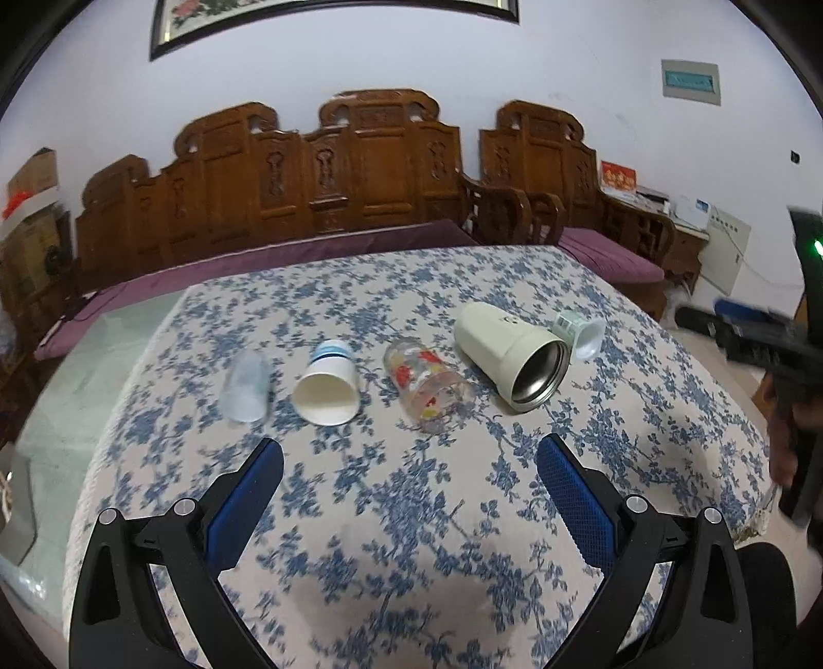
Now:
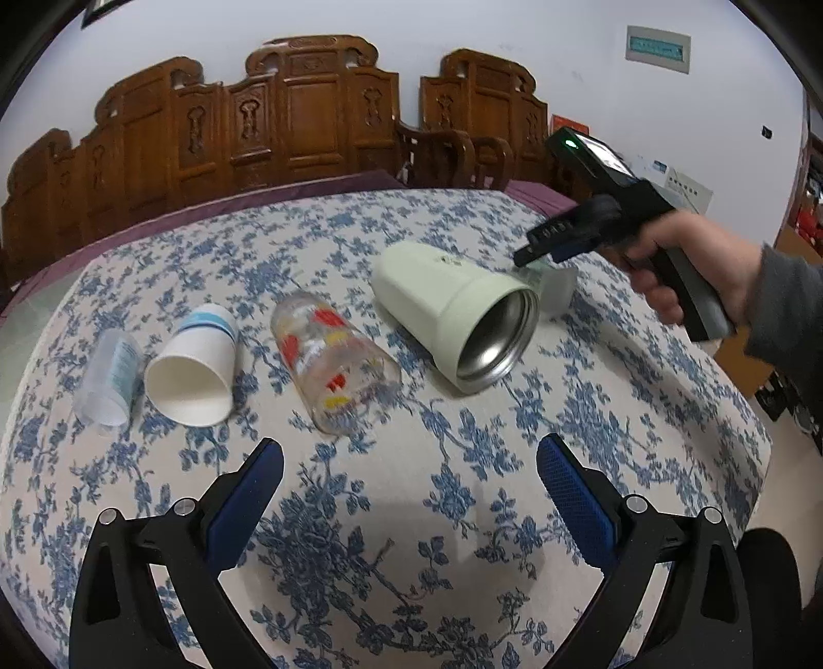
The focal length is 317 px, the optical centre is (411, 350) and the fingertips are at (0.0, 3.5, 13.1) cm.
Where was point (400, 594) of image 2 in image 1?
[466, 535]
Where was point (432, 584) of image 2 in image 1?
[487, 530]
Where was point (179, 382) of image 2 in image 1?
[318, 393]
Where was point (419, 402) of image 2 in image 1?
[486, 416]
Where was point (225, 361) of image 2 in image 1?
[355, 381]
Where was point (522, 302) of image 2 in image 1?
[559, 350]
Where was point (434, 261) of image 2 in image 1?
[499, 320]
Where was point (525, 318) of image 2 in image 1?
[560, 362]
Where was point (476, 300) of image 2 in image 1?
[525, 348]
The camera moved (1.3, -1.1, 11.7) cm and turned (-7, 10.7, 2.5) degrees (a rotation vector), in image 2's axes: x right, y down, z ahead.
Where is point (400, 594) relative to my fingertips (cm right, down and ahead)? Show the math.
Match in image 1: (466, 535)
Lens distortion: too large to triangulate
Depth ~ 13.8 cm
Right of the camera ~ -0.6 cm
Down from the camera ~ 13.7 cm
Offset = (right, down, depth) - fingertips = (-0.6, 13.7, 13.8) - (0.0, 3.5, 13.1) = (-0.6, 10.2, 0.7) cm
Would the fingertips close on that exact spot? no
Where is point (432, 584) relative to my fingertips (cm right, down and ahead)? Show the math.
Match in image 1: (487, 530)
Lens distortion: too large to triangulate
Depth ~ 14.4 cm
Right of the camera ~ 1.2 cm
Down from the camera ~ 13.3 cm
Offset = (right, down, depth) - fingertips = (1.2, 13.3, 14.4) - (0.0, 3.5, 13.1) = (1.2, 9.8, 1.3) cm
Would the fingertips close on that exact spot? no
